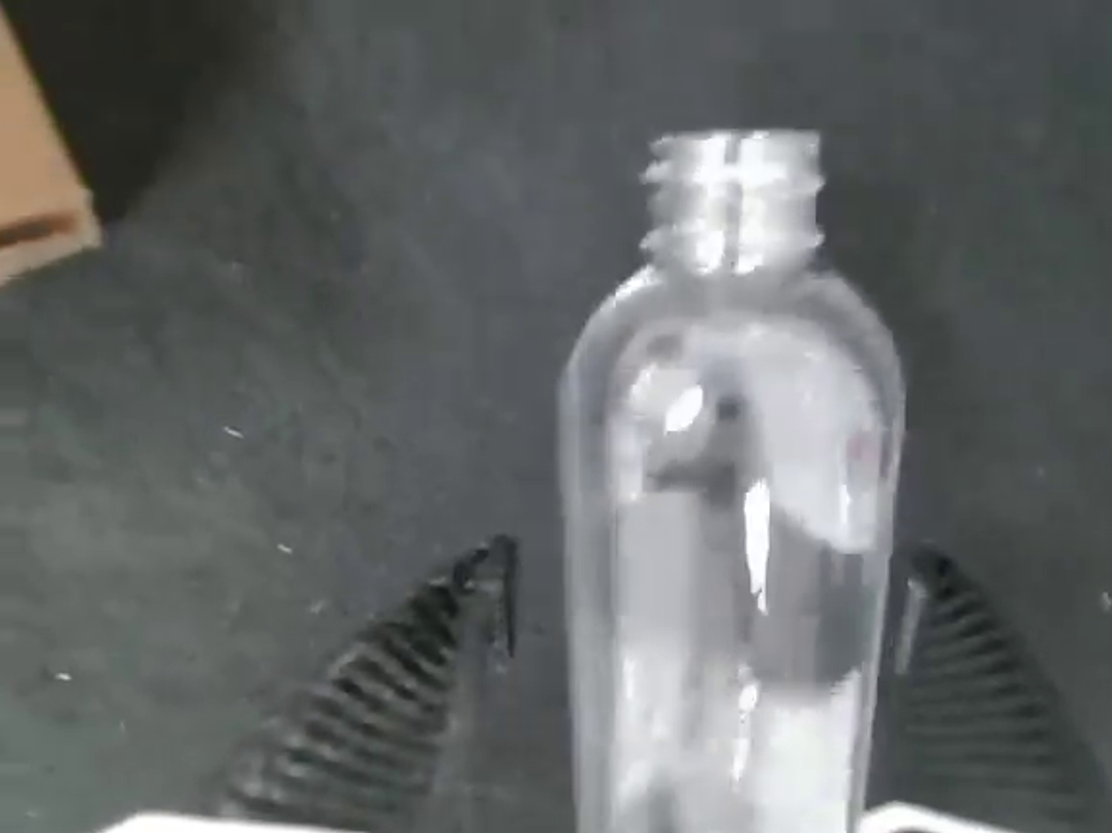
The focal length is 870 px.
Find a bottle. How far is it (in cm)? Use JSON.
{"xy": [733, 383], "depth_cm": 11.8}
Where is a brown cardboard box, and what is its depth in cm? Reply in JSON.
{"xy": [49, 222], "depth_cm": 11.3}
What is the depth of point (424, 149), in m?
0.12
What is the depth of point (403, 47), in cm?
11.4
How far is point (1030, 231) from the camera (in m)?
0.12
